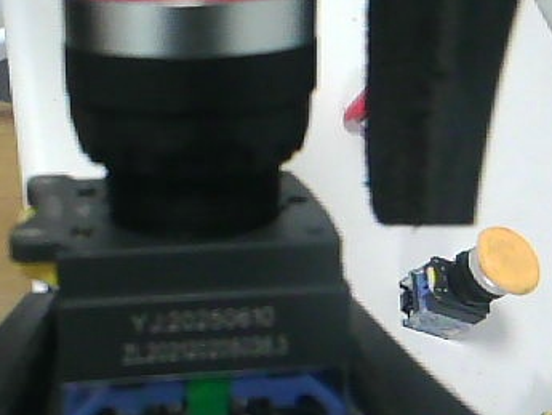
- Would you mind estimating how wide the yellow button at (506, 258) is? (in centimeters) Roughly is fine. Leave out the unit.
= 3
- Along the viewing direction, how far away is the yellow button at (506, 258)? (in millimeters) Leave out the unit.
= 423
